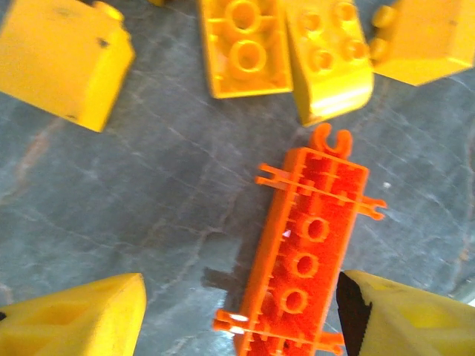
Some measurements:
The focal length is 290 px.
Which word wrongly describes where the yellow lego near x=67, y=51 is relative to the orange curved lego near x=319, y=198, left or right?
right
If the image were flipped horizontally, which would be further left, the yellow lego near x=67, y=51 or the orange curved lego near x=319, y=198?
the orange curved lego
